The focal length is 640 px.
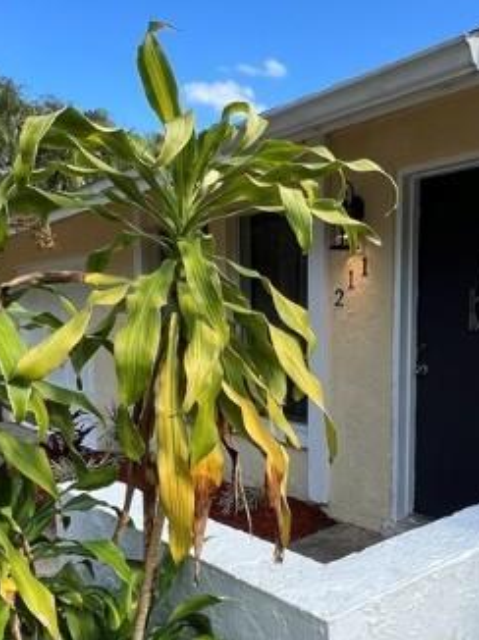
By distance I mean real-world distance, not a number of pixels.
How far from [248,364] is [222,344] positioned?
191 mm

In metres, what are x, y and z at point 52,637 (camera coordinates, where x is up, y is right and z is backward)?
(-0.86, -0.50, -1.65)

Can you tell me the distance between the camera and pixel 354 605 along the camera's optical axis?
5.05 ft

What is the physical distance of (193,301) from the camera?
1.49 meters

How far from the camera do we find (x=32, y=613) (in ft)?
5.35

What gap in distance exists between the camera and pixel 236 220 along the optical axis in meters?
5.24

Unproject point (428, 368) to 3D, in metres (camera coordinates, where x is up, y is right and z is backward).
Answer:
(-0.33, 1.21, -3.96)

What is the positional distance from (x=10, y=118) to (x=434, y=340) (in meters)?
17.7

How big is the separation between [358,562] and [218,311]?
91cm

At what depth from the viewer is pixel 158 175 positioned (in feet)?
5.19

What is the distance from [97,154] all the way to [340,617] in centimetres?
130

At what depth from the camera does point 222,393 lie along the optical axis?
1553 mm

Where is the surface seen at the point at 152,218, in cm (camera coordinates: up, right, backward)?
(25, -22, -170)

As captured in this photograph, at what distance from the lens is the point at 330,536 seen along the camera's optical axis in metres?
4.11

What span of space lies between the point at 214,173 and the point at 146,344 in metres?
0.49

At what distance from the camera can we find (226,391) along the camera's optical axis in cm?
152

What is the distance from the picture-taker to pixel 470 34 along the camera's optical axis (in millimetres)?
2714

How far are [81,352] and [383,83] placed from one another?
86.7 inches
